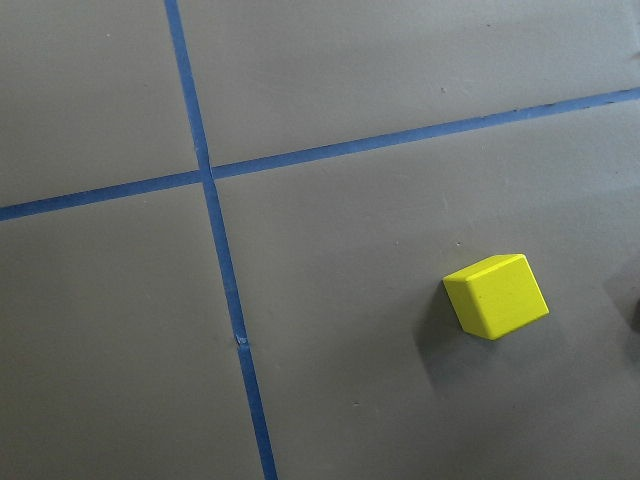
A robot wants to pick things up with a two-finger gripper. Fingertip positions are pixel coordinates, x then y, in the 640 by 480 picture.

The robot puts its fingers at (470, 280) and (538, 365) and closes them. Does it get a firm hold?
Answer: No

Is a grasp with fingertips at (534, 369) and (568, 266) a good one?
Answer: No

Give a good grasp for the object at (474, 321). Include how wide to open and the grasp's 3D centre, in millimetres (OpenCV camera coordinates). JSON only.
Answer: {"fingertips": [[438, 317], [530, 260]], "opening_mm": 90, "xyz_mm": [132, 37, 369]}

